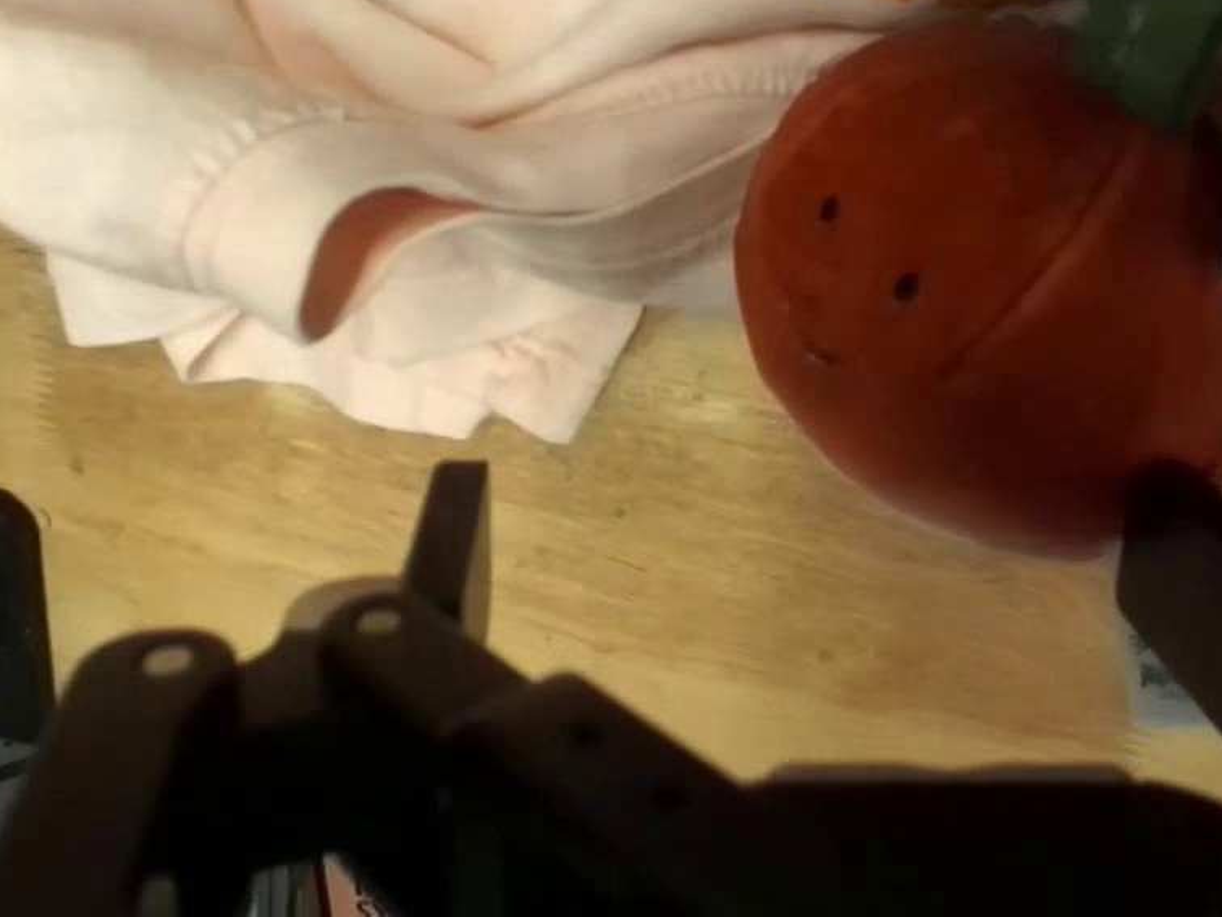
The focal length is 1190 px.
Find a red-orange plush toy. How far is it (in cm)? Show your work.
Position in the image: (1009, 340)
Opposite edges: (871, 491), (1132, 119)
Apparent span = sqrt((1132 - 871)^2 + (491 - 119)^2) = 454 px
True span ≈ 5.9 cm
Depth = focal length * true span / apparent span = 1190 * 5.9 / 454 = 15.5 cm
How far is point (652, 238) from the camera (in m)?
0.20
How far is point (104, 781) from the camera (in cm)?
9.0
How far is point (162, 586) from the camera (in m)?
0.31
